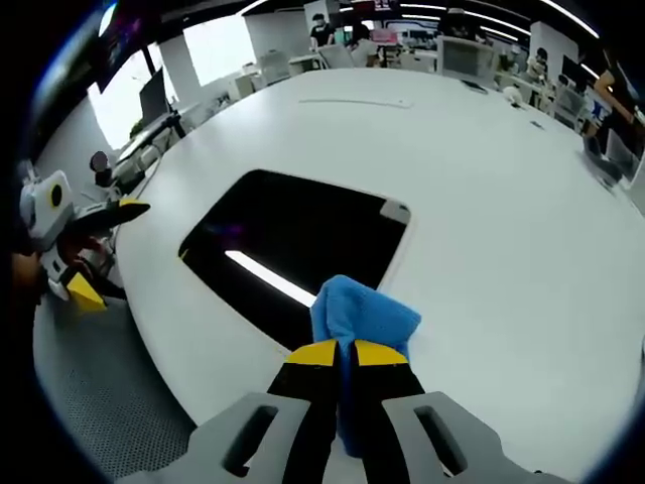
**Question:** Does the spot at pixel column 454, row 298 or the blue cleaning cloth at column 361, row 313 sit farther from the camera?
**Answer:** spot at pixel column 454, row 298

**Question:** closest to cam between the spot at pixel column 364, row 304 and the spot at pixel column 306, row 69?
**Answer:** spot at pixel column 364, row 304

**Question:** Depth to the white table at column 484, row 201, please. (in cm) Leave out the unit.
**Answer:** 19.0

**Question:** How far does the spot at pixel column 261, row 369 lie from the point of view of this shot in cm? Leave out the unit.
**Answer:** 13.2

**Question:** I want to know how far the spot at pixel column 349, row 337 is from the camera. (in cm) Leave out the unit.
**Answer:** 11.2

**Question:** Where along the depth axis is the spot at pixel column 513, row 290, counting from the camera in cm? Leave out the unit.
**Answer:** 13.2

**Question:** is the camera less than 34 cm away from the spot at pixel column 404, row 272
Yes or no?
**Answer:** Yes.

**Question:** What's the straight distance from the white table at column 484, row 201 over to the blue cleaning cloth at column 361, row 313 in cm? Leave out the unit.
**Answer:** 18.8

